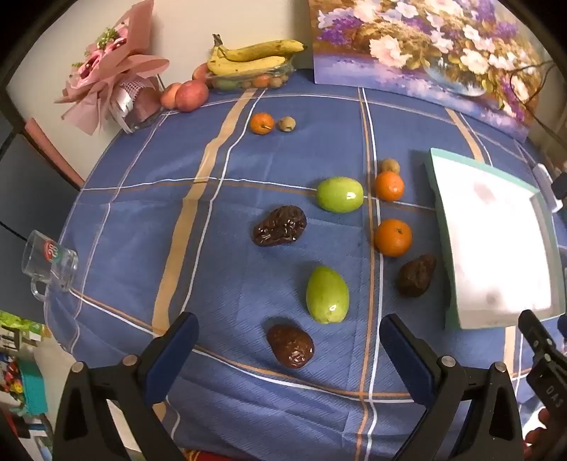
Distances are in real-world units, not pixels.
The direct distance between pixel 299,377 and pixel 312,432 works out to 2.4 in.
Pixel 406,193 lies at roughly 9.2 in from the camera.
Out of pixel 299,377 and pixel 187,172, the one further from the camera is pixel 187,172.
The Euclidean distance from pixel 406,193 to pixel 298,223 measures 5.8 in.
From the viewpoint of this photo, pixel 312,432 is 5.9 in away.
The image puts pixel 298,223 at a depth of 8.2 in.
